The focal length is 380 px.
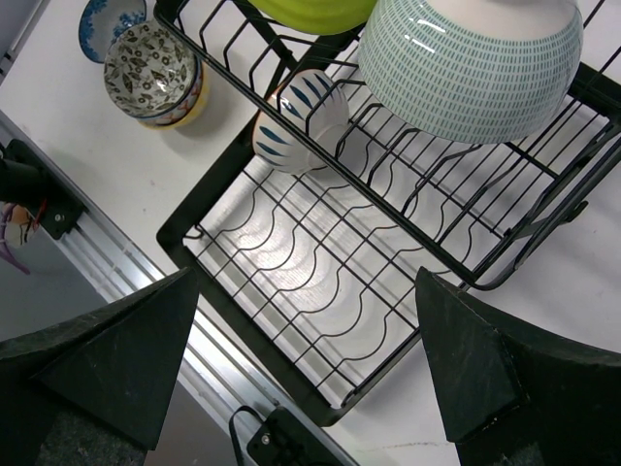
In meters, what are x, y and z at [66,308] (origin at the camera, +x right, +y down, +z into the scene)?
(-0.378, 0.117, 0.568)

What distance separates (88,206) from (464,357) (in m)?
0.62

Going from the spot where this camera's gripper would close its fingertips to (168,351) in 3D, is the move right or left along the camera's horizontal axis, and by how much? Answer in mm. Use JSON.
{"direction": "left", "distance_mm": 43}

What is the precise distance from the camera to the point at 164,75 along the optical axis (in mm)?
504

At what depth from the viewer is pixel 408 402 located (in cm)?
40.7

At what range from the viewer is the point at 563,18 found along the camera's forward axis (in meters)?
0.16

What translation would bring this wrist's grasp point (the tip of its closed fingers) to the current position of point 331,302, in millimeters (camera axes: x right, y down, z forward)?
(20, 62, 277)

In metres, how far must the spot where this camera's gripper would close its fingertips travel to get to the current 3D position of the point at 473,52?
0.12

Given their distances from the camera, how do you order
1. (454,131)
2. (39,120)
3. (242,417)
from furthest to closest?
1. (39,120)
2. (242,417)
3. (454,131)

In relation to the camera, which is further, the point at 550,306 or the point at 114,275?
the point at 114,275

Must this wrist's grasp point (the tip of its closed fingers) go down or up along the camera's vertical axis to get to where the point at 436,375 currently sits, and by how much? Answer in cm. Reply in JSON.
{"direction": "down", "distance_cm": 2.8}

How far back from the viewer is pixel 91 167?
1.911ft

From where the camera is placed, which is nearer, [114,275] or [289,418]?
[289,418]

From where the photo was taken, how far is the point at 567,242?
1.235ft

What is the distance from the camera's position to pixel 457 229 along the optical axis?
393 millimetres

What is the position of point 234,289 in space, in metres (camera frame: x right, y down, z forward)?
(-0.101, 0.071, 0.459)

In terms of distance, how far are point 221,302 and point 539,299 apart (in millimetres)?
336

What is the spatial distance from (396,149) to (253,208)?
18.2cm

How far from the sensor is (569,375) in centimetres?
5.6

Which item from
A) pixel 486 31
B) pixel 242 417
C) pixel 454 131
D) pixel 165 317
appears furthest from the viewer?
pixel 242 417

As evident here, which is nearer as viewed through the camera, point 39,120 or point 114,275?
point 114,275

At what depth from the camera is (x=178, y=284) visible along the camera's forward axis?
0.428 ft

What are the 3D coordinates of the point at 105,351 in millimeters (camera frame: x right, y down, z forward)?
(-49, 28, 88)

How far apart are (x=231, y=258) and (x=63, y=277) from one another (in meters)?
0.30

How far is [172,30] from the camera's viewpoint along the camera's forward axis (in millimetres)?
237

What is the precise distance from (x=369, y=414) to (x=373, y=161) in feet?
0.92

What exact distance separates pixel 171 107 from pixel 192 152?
8.3 centimetres
